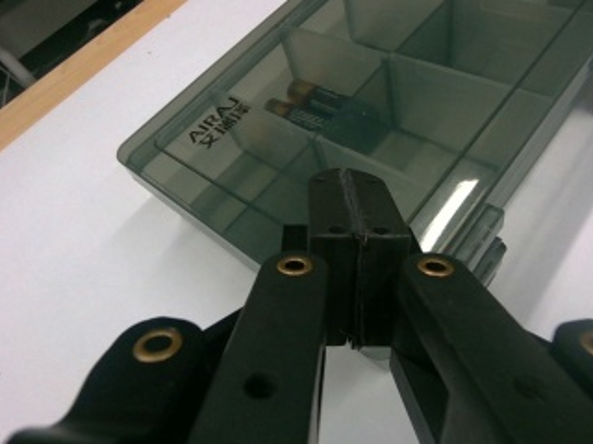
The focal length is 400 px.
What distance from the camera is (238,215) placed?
13.9cm

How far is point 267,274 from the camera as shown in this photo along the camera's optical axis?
0.246 feet

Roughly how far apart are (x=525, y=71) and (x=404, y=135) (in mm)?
58

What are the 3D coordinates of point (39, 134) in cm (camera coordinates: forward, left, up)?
(28.0, 17.4, 6.0)

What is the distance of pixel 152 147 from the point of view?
0.174 m

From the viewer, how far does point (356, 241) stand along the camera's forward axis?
8.4cm

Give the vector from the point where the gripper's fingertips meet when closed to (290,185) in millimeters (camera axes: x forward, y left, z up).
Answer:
(34, 17, 15)

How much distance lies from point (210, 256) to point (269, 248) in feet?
0.226

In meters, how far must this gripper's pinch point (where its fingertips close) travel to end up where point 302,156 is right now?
0.046

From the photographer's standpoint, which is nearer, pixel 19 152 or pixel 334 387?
pixel 334 387

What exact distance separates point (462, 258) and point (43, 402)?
0.567 feet

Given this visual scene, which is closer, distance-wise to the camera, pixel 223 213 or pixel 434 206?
pixel 434 206

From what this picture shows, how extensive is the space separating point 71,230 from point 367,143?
0.535ft

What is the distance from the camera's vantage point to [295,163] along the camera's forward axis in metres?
0.146

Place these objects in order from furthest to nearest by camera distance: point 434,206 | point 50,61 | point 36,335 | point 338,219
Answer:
1. point 50,61
2. point 36,335
3. point 434,206
4. point 338,219

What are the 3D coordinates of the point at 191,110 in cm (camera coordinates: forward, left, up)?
(18.0, 4.6, 5.0)

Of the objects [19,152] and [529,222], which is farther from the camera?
[19,152]

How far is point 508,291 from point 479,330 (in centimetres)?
9.5

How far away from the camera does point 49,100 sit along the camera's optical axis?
0.341 meters

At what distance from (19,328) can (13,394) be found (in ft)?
0.104

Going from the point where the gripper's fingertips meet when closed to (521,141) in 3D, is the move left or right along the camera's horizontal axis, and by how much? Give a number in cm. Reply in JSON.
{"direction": "right", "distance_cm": 5.4}

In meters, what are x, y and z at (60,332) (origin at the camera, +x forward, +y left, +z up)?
(0.186, 0.107, -0.050)

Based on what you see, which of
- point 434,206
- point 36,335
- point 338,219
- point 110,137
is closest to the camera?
point 338,219

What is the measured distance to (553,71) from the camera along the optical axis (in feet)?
0.432

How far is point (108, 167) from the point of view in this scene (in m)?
0.241

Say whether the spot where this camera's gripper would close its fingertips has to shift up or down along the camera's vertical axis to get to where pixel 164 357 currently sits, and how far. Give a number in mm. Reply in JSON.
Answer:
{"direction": "down", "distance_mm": 18}

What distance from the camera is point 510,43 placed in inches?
6.67
